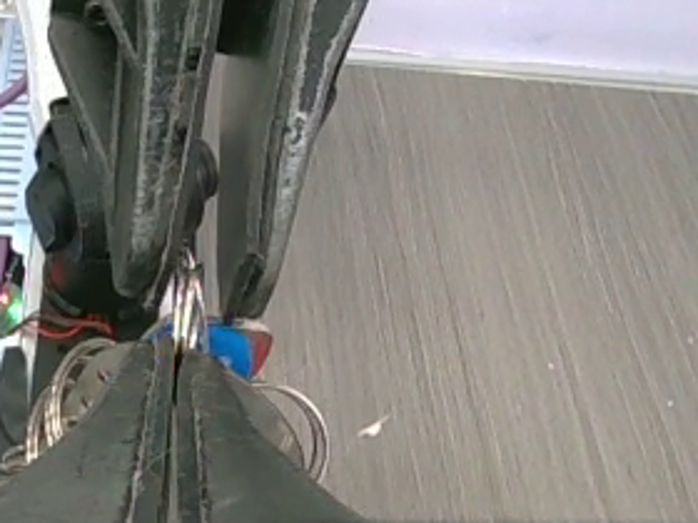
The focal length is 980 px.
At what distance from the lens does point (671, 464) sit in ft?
1.945

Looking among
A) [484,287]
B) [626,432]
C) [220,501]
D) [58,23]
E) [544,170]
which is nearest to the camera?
[220,501]

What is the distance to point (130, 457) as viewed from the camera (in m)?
0.096

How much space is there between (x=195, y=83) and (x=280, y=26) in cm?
2.2

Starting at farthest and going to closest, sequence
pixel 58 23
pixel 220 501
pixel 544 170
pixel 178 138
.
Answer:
pixel 544 170, pixel 58 23, pixel 178 138, pixel 220 501

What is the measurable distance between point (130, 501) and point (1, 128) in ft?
1.946

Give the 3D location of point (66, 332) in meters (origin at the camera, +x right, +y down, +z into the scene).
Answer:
(-0.160, 0.040, 0.536)

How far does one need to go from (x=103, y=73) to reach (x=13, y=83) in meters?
0.509

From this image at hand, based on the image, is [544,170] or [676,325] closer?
[676,325]

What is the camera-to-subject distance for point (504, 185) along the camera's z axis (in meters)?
0.711

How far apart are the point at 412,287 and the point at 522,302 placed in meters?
0.071

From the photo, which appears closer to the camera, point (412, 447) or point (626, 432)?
point (412, 447)

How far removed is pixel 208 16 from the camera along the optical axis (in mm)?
159

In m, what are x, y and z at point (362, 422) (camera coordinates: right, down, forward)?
(0.006, 0.091, 0.561)

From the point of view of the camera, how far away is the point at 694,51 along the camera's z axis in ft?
2.919

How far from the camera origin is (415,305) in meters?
0.623

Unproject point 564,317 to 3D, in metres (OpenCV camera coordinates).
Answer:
(0.133, 0.035, 0.645)

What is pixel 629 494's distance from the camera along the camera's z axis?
0.572m

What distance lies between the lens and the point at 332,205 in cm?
66.2

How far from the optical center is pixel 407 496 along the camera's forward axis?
1.766 feet

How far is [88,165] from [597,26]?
0.547 metres

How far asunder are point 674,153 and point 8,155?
48.7 cm
